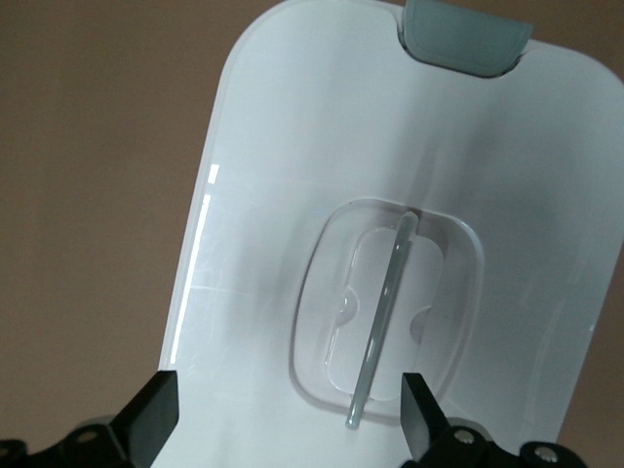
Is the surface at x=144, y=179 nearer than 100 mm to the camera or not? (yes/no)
No.

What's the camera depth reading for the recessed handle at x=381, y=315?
Around 212 mm.

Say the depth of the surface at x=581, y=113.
Around 198 mm.

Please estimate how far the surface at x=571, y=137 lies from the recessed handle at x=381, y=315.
Around 139 mm.

